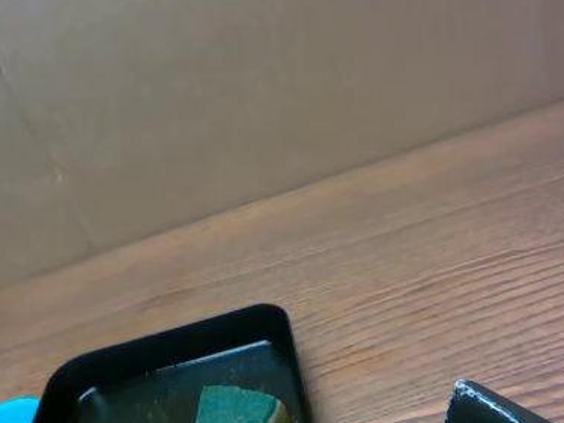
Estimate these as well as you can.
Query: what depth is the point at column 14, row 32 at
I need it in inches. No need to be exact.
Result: Roughly 19 inches.
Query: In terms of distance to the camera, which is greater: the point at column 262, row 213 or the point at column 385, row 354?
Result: The point at column 262, row 213.
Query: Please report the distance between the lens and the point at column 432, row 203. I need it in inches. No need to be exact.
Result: Roughly 20 inches.
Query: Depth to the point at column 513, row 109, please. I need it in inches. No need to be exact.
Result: Roughly 26 inches.
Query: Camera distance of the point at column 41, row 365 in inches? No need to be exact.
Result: Roughly 17 inches.
